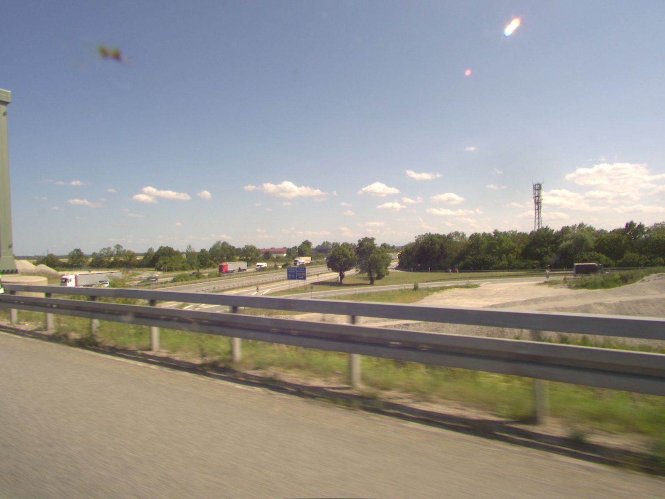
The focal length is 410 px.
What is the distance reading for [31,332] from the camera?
8811mm

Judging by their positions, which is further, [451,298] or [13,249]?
[451,298]

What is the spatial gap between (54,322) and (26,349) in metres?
3.03

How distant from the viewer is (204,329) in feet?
19.0

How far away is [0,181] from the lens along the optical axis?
14796 millimetres

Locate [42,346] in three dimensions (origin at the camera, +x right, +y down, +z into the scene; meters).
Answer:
(-5.07, 1.63, 7.09)

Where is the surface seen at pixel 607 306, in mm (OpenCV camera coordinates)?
(20292, 4085, 30137)

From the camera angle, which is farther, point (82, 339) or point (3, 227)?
point (3, 227)

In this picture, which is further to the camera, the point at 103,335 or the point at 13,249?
the point at 13,249

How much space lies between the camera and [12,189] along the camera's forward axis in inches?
596

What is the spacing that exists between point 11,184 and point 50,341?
32.3ft

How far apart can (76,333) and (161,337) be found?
87.1 inches

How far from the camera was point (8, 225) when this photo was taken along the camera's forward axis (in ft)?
49.1

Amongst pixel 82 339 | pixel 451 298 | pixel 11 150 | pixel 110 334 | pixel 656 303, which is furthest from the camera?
pixel 451 298

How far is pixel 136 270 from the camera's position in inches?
529

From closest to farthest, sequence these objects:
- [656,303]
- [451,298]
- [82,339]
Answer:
[82,339] → [656,303] → [451,298]

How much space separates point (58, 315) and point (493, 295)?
7811 cm

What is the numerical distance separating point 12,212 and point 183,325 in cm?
1340

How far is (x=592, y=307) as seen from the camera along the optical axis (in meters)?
30.4

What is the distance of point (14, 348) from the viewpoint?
22.7 ft

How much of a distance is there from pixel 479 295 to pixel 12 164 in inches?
3040

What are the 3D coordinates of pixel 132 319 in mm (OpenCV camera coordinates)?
(-3325, 1131, 6766)

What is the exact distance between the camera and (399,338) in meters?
35.0
